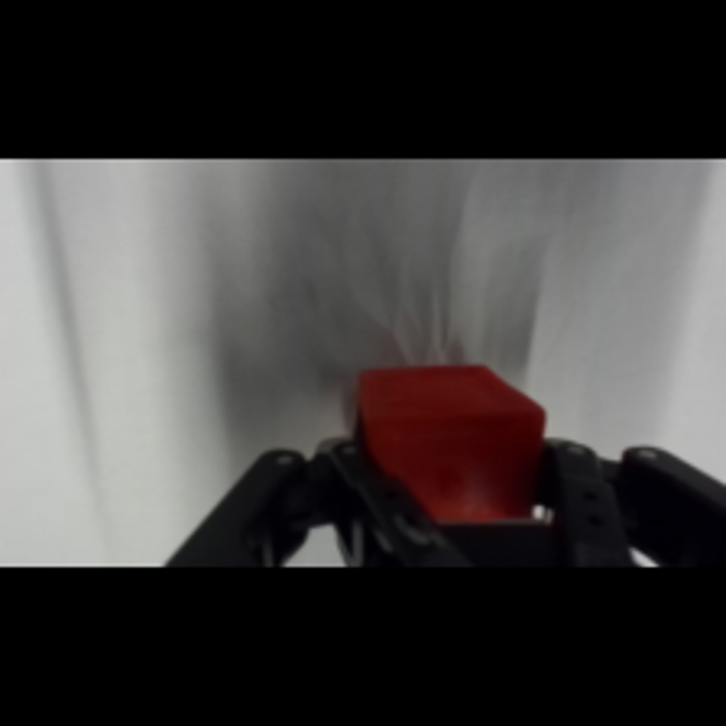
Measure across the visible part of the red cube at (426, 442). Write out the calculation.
Real size: about 5.5 cm
Endpoints: (361, 442), (542, 442)
Size in the image = 542 - 361 = 181 px
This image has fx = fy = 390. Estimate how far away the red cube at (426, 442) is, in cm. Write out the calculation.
Distance = focal length * real size / size in the image = 390 * 5.5 / 181 = 11.9 cm
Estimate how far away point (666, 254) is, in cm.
18.3
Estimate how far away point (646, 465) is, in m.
0.11
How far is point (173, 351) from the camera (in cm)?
17.4
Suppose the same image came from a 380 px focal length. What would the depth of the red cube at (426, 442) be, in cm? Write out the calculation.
Distance = focal length * real size / size in the image = 380 * 5.5 / 181 = 11.5 cm
